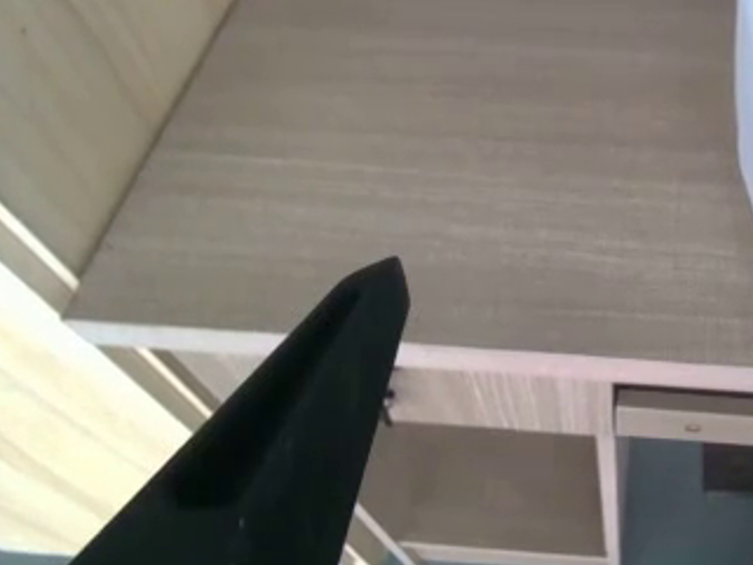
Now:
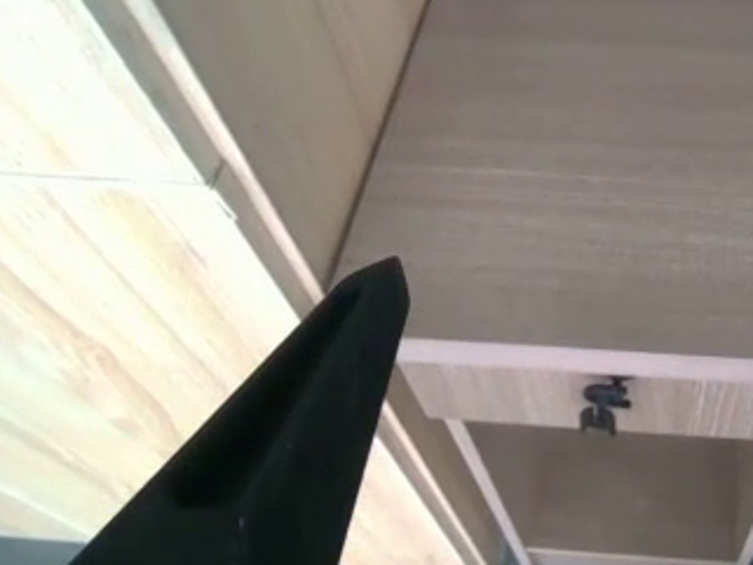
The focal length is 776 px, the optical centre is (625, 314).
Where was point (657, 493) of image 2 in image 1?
[536, 488]
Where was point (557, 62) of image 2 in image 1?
[357, 53]
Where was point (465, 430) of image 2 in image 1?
hidden
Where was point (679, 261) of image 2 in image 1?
[436, 251]
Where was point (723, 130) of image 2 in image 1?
[509, 122]
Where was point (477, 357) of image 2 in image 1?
[222, 344]
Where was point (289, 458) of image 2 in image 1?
on the gripper
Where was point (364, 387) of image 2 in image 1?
on the gripper
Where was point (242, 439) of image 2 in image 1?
on the gripper
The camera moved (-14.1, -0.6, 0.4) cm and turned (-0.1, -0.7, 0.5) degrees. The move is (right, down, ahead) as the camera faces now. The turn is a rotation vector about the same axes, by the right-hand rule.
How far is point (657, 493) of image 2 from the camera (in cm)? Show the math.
Same point in image 1: (536, 488)
Lens distortion: small
Corrected for the turn = (536, 488) rotated by (0.1, 0.7, -0.5) degrees = (547, 487)
Disparity in x = 547 − 657 = -110 px
Pixels from centre = 547 − 625 = -78 px
Depth = (focal length × move right − pixels from centre × move ahead) / disparity = (776 × (-14.1) − (-78) × 0.4) / (-110) = (-10941.6 − (-31.2)) / (-110) = -10910.4 / (-110) = 99.2 cm
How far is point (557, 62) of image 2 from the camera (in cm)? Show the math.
Same point in image 1: (357, 53)
Lens distortion: small
Corrected for the turn = (357, 53) rotated by (0.1, 0.7, -0.5) degrees = (365, 55)
Disparity in x = 365 − 557 = -192 px
Pixels from centre = 365 − 625 = -260 px
Depth = (focal length × move right − pixels from centre × move ahead) / disparity = (776 × (-14.1) − (-260) × 0.4) / (-192) = (-10941.6 − (-104)) / (-192) = -10837.6 / (-192) = 56.4 cm
